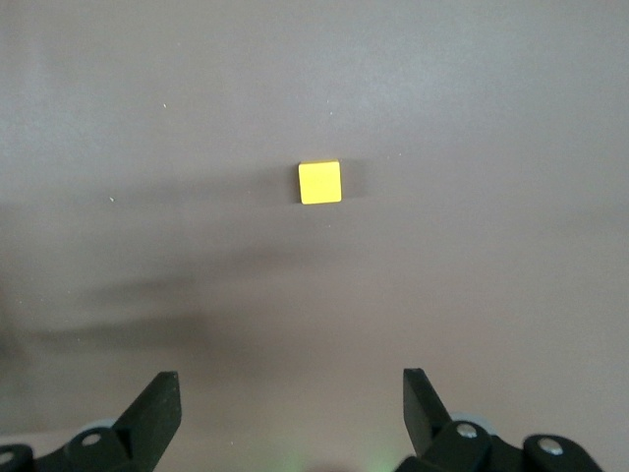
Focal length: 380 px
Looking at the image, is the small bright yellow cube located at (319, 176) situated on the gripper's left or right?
right

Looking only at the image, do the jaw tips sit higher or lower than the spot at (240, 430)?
higher

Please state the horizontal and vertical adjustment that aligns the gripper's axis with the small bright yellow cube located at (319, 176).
right 1.8 cm and up 9.9 cm

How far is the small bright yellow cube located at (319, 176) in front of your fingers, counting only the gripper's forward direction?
33.0 cm

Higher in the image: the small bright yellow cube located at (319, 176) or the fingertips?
the small bright yellow cube located at (319, 176)

